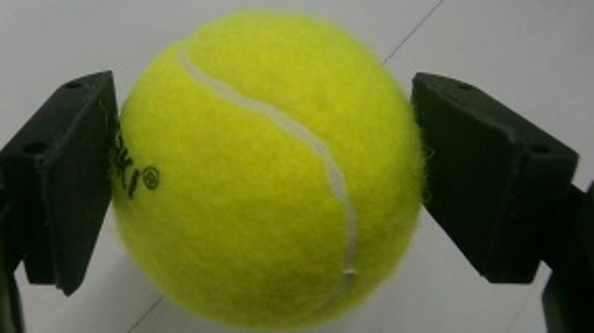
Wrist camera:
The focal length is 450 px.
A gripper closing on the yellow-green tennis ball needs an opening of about 0.065 m.
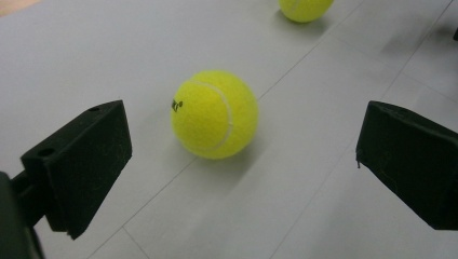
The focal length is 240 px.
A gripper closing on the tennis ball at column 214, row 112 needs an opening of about 0.061 m.
